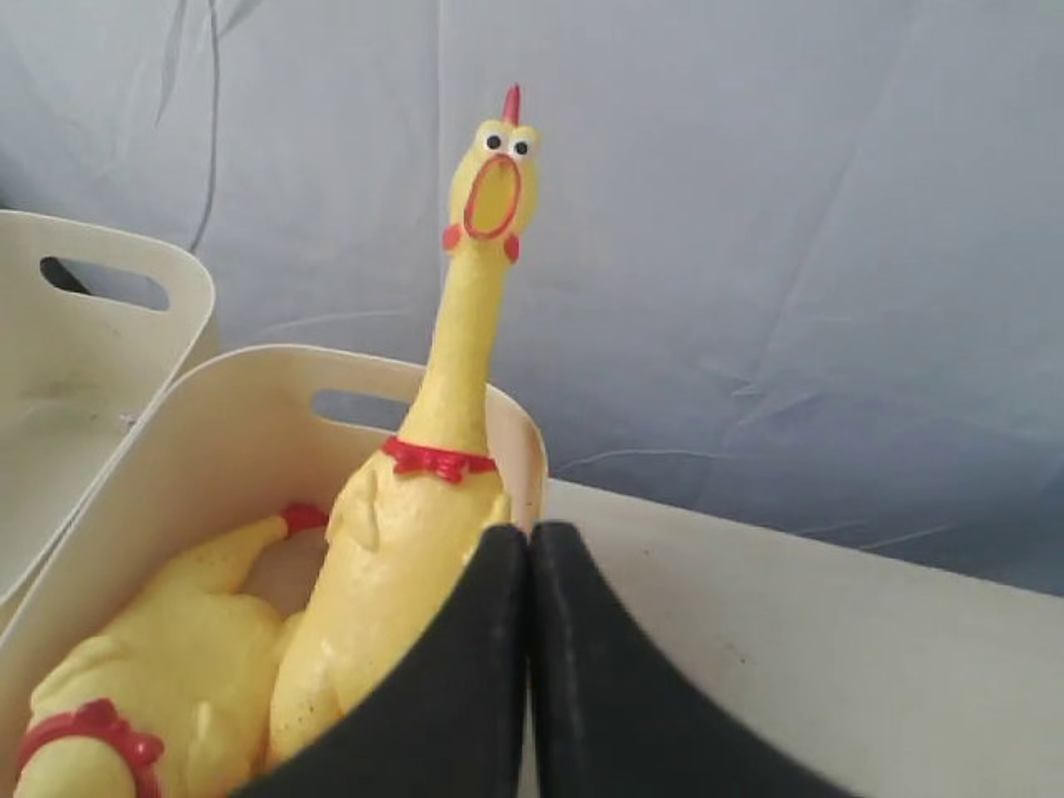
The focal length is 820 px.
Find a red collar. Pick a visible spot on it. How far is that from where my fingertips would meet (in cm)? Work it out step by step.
Where the fingertips would meet: at (540, 593), depth ≈ 12.0 cm
Red collar: at (444, 464), depth ≈ 33.0 cm
Forward = object depth − fingertip depth = 33.0 − 12.0 = 21.0 cm
Right of the fingertips ≈ -3.6 cm
Down from the fingertips ≈ 0.7 cm
Total distance = √(forward² + right² + down²) = √(21.0² + (-3.6)² + 0.7²) = 21.3 cm
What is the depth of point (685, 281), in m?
0.570
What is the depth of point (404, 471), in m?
0.331
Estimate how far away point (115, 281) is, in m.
0.485
